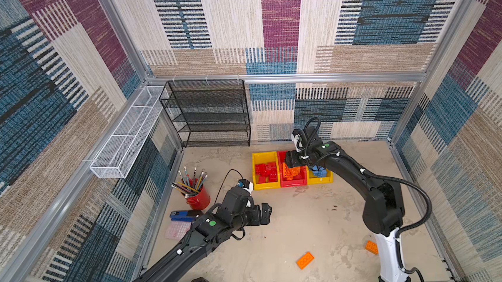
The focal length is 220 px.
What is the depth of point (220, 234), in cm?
54.0
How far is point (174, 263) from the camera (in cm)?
46.4
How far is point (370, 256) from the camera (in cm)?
85.1
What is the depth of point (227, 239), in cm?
57.6
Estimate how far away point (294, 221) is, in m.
0.949
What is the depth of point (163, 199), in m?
1.071
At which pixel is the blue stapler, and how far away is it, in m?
(179, 216), 0.924 m
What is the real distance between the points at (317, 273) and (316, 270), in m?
0.011
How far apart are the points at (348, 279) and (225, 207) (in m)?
0.537
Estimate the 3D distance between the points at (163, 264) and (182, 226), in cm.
49.1
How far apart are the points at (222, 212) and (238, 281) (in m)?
0.359
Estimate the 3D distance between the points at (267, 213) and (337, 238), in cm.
36.0
